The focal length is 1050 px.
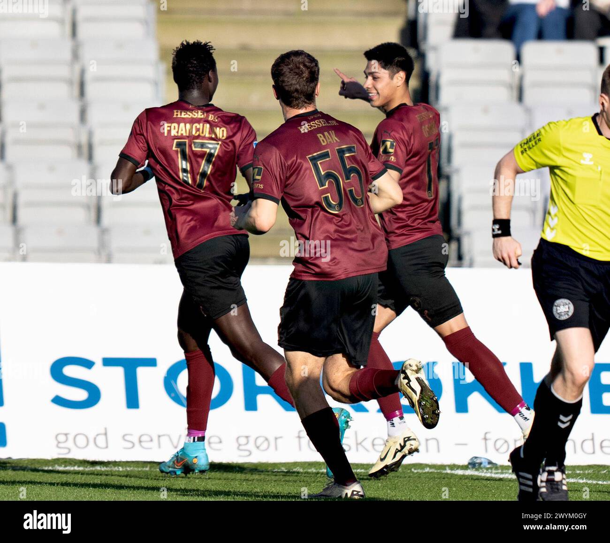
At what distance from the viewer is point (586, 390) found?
7207 millimetres

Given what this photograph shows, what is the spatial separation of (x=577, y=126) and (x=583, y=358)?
1.07 meters

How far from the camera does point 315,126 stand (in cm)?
488

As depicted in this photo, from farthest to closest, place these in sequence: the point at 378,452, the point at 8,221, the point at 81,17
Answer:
1. the point at 81,17
2. the point at 8,221
3. the point at 378,452

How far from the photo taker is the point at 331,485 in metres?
4.84

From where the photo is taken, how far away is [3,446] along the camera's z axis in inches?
283

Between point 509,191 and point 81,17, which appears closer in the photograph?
point 509,191

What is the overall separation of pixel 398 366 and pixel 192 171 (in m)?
2.32

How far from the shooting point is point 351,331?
4996 mm

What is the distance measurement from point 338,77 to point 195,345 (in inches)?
269

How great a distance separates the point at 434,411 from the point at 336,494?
597 mm

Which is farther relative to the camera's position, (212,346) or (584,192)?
(212,346)

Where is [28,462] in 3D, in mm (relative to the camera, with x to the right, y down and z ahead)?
(-1852, 1276, 7008)

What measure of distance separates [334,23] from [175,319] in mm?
6453

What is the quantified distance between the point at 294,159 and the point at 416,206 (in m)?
1.65

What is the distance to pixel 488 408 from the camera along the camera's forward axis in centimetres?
730

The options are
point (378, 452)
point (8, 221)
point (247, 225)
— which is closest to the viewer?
point (247, 225)

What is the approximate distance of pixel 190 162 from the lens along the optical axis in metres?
5.85

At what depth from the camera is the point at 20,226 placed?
979 centimetres

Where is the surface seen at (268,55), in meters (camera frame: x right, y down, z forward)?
(-0.44, -2.60, 12.58)

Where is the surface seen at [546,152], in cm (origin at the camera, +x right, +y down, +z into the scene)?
(112, -55, 484)

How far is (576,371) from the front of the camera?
4559mm

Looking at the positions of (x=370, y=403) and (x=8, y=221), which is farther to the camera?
(x=8, y=221)
